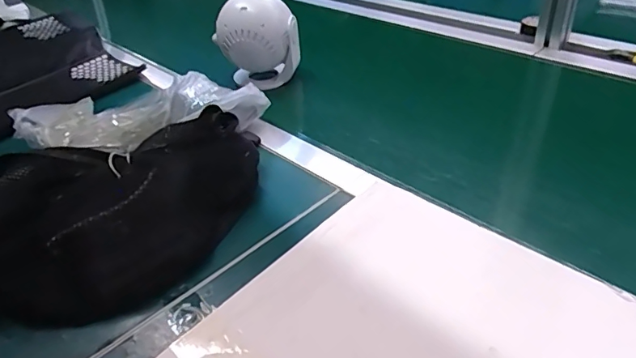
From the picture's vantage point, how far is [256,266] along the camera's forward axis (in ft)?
1.383

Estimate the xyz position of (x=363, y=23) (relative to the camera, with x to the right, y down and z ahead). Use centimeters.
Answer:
(8.9, -30.3, 91.7)

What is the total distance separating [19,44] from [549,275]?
0.876 m

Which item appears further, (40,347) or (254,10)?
(254,10)

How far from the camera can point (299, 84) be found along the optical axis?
2.430 feet

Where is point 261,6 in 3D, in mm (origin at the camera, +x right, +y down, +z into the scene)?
(-80, -245, 663)

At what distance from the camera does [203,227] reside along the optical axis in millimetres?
435

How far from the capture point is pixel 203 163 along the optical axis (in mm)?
445

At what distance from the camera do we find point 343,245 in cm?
43.5

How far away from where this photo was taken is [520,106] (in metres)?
0.816

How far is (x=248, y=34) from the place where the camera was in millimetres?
655

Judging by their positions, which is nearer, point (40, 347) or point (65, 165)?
point (40, 347)

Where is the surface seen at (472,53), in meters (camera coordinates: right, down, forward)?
(0.268, -0.219, 0.821)

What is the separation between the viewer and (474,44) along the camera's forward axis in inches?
32.36

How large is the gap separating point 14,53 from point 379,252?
726 millimetres

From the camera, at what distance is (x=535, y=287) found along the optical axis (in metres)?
0.384

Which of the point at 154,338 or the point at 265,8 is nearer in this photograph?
the point at 154,338

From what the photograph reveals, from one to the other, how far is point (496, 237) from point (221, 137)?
0.290m

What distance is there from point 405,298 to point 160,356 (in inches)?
7.65

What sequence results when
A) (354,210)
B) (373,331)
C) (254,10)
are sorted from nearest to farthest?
(373,331), (354,210), (254,10)

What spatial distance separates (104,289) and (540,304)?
347mm

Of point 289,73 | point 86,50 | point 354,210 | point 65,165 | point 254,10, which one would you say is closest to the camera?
point 65,165

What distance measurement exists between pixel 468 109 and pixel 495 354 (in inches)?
22.57
